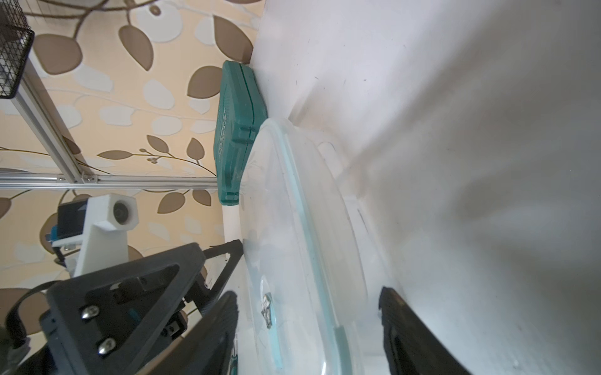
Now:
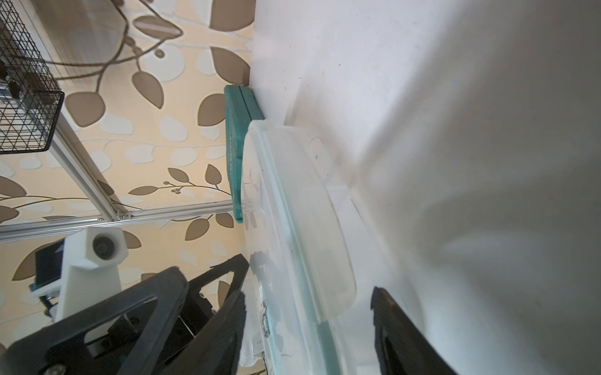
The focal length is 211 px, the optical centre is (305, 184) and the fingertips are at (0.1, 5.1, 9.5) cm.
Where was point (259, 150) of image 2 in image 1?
[279, 151]
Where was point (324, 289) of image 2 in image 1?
[340, 296]
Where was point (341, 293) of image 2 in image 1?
[354, 300]
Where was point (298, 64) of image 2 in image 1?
[310, 60]
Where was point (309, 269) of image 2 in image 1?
[330, 278]
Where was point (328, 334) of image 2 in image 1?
[343, 338]
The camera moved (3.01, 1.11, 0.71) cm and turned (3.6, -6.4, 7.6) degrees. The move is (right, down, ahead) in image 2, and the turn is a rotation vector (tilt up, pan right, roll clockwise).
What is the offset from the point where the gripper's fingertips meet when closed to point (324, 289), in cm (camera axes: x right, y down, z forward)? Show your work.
Same point in image 1: (340, 296)
Lens distortion: small
With the camera's turn undone = (340, 296) rotated by (-3.6, 6.4, -7.6) degrees = (383, 310)
Shift in x = 383 − 324 = 59 px
Pixels from centre = 383 − 305 = 78 px
Depth = (focal length × move right − pixels from centre × move ahead) ÷ shift = (211 × 3.01 − 78 × 0.71) ÷ 59 = (635.11 − 55.38) ÷ 59 = 579.73 ÷ 59 = 9.8 cm
Right of the camera ≈ 0.9 cm
Down from the camera ≈ 4.6 cm
Offset = (right, down, depth) − fingertips = (0.9, 4.6, 9.8) − (0.1, 5.1, 9.5) = (0.8, -0.5, 0.3) cm
Between the fingers? yes
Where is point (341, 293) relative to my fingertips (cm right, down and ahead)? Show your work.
Same point in image 1: (354, 300)
Lens distortion: small
With the camera's turn undone = (354, 300) rotated by (-3.6, 6.4, -7.6) degrees = (399, 313)
Shift in x = 399 − 341 = 58 px
Pixels from centre = 399 − 305 = 94 px
Depth = (focal length × move right − pixels from centre × move ahead) ÷ shift = (211 × 3.01 − 94 × 0.71) ÷ 58 = (635.11 − 66.74) ÷ 58 = 568.37 ÷ 58 = 9.8 cm
Right of the camera ≈ 1.7 cm
Down from the camera ≈ 4.8 cm
Offset = (right, down, depth) − fingertips = (1.7, 4.8, 9.8) − (0.1, 5.1, 9.5) = (1.6, -0.3, 0.3) cm
Between the fingers? yes
